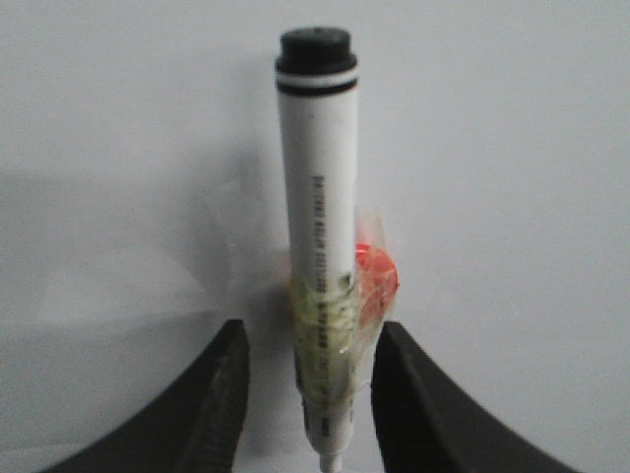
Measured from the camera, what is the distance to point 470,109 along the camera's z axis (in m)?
0.125

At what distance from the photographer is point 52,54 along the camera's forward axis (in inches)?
3.70

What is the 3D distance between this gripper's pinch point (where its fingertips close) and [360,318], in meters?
0.025

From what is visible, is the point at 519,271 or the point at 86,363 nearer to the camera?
the point at 86,363

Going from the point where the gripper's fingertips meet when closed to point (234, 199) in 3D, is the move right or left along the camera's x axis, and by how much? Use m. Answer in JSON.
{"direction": "left", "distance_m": 0.020}

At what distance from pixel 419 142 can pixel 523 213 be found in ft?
0.145

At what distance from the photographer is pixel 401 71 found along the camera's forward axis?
4.55 inches

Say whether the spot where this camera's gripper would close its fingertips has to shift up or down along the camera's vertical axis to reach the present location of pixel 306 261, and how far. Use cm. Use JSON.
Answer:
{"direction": "up", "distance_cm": 2.2}

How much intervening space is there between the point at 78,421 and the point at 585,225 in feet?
0.530

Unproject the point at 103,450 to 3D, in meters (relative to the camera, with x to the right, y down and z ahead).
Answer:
(-0.028, 0.031, 0.064)

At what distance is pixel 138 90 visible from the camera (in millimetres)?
101

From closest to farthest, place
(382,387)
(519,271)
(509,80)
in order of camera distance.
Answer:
(382,387) → (509,80) → (519,271)

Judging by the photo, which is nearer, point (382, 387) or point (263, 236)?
point (382, 387)

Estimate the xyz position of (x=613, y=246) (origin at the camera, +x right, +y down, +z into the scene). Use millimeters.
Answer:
(99, 10, 163)

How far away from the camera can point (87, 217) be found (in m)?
0.110

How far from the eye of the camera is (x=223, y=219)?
0.123m

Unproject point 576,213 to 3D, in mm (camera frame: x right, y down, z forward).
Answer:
(80, -1, 151)

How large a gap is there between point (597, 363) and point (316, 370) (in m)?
0.127

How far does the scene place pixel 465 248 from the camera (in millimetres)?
144

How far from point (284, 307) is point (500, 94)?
0.084 metres

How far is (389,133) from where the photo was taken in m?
0.121

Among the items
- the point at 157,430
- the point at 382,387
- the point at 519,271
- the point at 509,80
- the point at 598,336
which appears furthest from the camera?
the point at 598,336

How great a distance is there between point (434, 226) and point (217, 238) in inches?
2.37

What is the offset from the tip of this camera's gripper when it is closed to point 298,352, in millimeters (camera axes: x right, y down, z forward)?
(-4, 4, 18)

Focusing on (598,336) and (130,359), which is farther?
(598,336)

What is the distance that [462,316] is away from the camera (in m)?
0.157
